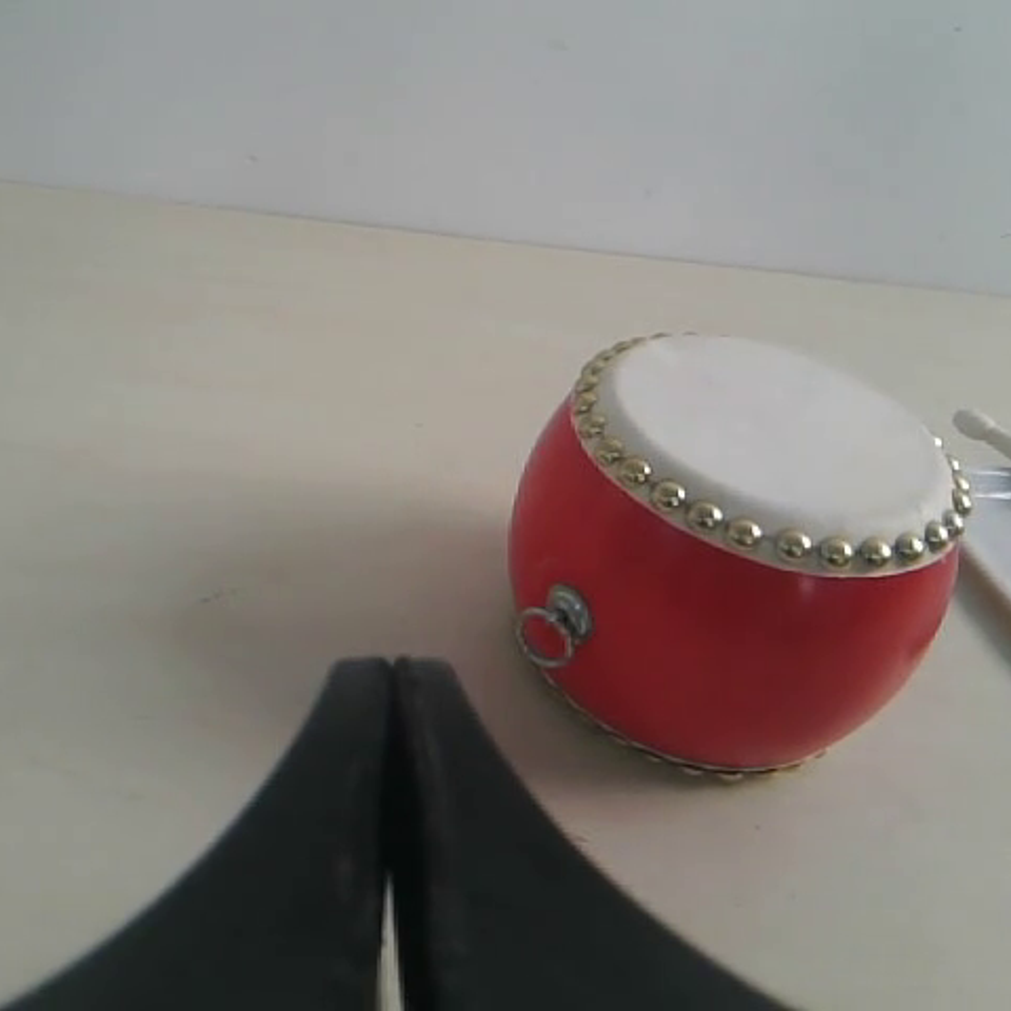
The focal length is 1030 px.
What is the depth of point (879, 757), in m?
0.361
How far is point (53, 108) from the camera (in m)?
0.631
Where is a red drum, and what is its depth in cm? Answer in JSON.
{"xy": [738, 571], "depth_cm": 28.4}
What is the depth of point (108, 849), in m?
0.292
